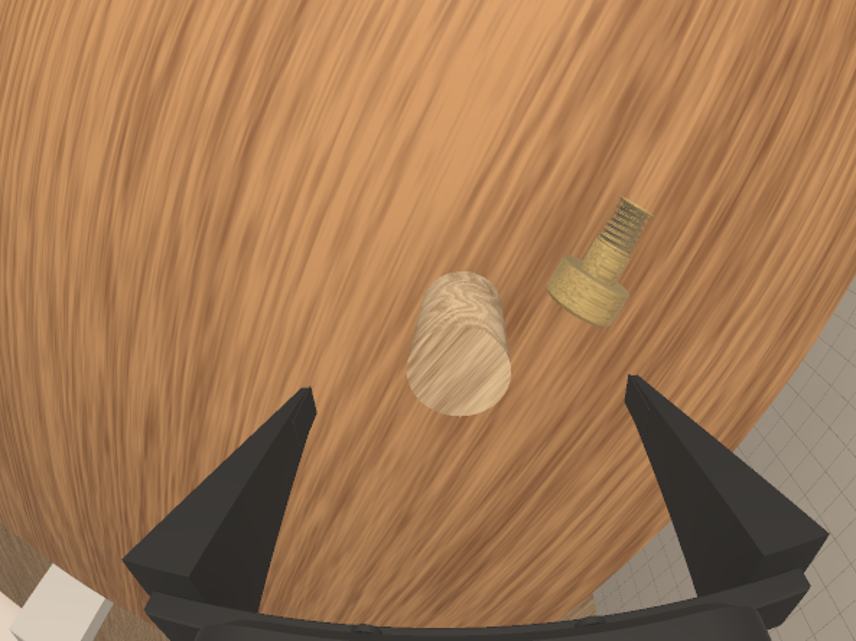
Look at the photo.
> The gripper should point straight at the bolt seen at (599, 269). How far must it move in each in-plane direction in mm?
Translate 49 millimeters to the right and 27 millimeters up.
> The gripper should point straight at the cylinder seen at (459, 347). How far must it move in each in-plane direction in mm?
Translate 3 millimeters to the left and 11 millimeters up.
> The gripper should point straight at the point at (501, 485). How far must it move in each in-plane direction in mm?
Translate 19 millimeters to the right and 104 millimeters down.
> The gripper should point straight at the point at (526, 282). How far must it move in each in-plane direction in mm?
Translate 25 millimeters to the right and 13 millimeters up.
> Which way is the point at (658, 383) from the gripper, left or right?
Right, as far as I can tell.
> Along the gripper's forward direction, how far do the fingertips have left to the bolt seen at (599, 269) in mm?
Looks like 42 millimeters.
